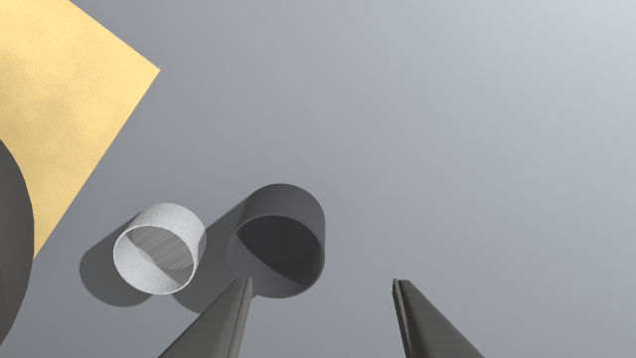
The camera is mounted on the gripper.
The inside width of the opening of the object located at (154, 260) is 1.6 inches.
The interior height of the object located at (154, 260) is 0.9 inches.
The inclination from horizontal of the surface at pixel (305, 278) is 90 degrees.
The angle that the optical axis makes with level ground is 68 degrees.
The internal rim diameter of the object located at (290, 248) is 1.8 inches.
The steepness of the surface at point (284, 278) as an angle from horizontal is 90 degrees.
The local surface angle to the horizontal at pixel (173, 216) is 89 degrees.
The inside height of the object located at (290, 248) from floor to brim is 1.3 inches.
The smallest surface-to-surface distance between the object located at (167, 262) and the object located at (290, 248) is 0.8 inches.
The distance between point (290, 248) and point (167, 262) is 2.8 inches.
